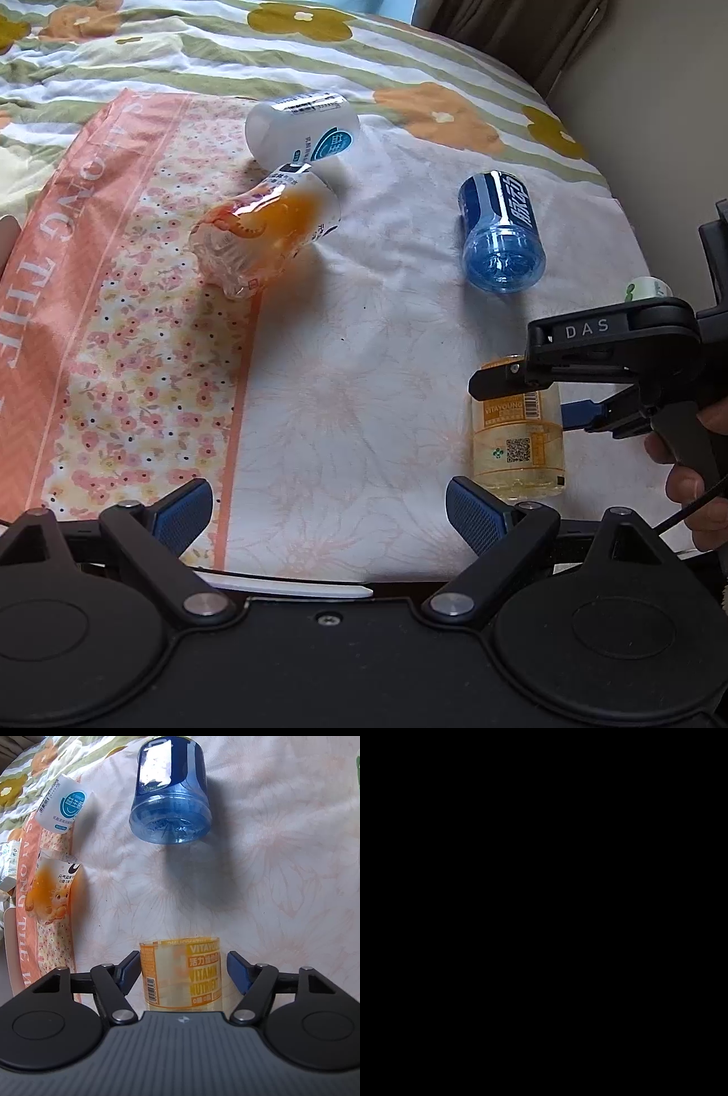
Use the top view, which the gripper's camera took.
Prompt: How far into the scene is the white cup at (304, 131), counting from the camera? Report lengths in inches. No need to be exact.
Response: 11 in

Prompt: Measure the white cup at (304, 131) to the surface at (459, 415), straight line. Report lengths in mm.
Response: 230 mm

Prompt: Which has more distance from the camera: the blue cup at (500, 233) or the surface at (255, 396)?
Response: the blue cup at (500, 233)

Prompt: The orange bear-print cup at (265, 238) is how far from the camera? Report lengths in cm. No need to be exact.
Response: 22 cm

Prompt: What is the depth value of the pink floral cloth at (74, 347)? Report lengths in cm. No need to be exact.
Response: 21 cm

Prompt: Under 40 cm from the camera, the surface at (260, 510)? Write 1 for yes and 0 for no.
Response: 1

